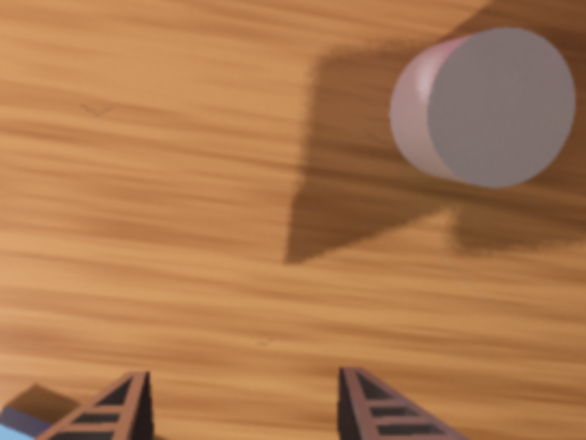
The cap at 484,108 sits 5.8 inches from the camera.
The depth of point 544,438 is 7.5 inches.
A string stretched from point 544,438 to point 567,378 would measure 0.7 inches.
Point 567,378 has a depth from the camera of 7.4 inches.
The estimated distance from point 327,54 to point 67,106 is 2.4 inches.
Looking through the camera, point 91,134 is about 6.2 inches away.
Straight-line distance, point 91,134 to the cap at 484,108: 3.4 inches.
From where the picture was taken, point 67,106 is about 6.2 inches away.
